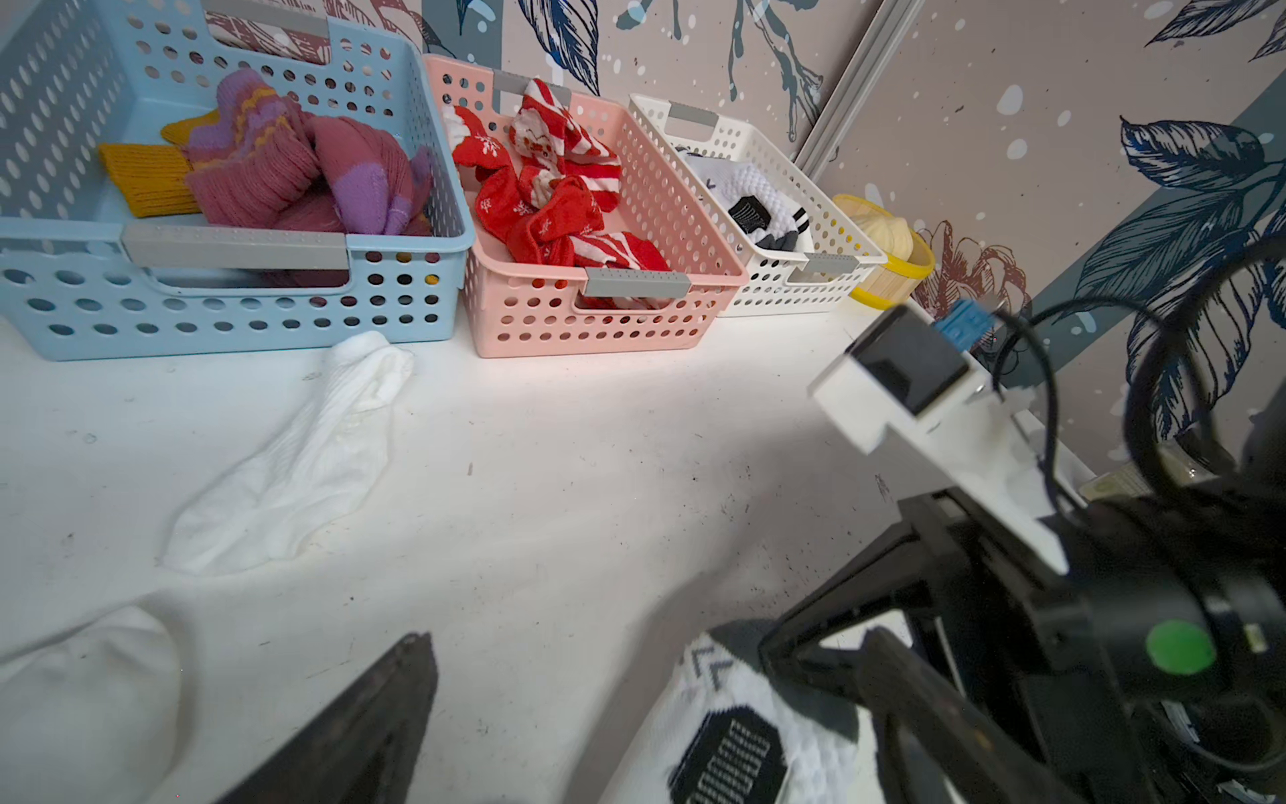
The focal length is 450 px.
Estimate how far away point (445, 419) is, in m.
0.282
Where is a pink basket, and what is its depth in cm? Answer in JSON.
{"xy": [529, 319], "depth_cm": 30.8}
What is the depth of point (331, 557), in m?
0.216
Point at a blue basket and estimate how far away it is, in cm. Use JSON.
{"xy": [109, 68], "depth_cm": 32.3}
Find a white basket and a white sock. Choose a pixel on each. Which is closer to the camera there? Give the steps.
White basket: pixel (797, 283), depth: about 46.1 cm
White sock: pixel (305, 481), depth: about 21.5 cm
Depths: 21.5 < 46.1
Closer: white sock
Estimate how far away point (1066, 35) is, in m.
0.555
